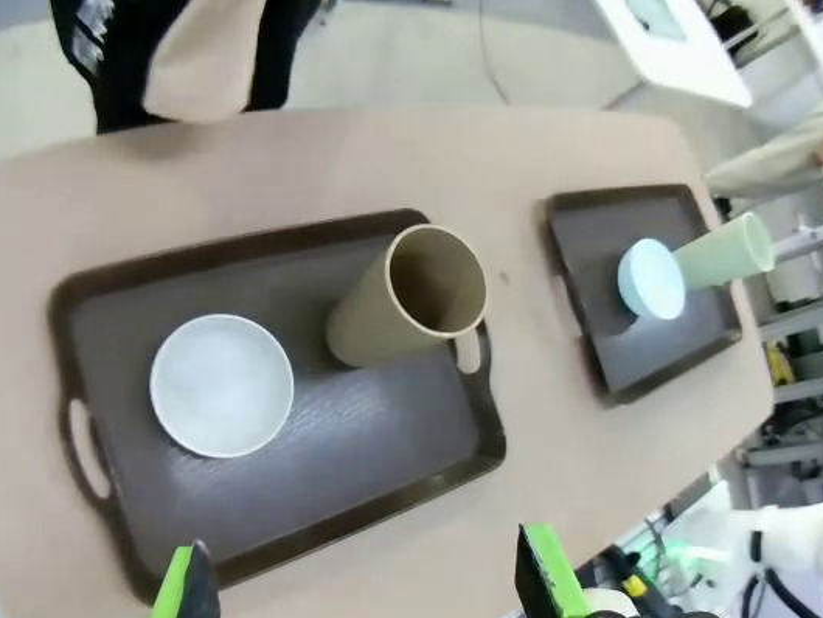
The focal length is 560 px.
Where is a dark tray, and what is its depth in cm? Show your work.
Location: (387, 446)
Edges: (245, 238), (319, 545)
Apparent size = √((319 - 245)² + (545 - 238)²) = 316 px
Actual size ≈ 28.5 cm
Depth = focal length × actual size / apparent size = 560 × 28.5 / 316 = 50.5 cm
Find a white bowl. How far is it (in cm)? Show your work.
Location: (224, 384)
Edges: (222, 314), (222, 458)
Apparent size = 458 - 314 = 144 px
Actual size ≈ 11.8 cm
Depth = focal length × actual size / apparent size = 560 × 11.8 / 144 = 45.9 cm
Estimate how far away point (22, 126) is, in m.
1.17
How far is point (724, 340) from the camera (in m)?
0.84
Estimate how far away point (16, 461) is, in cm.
38.9
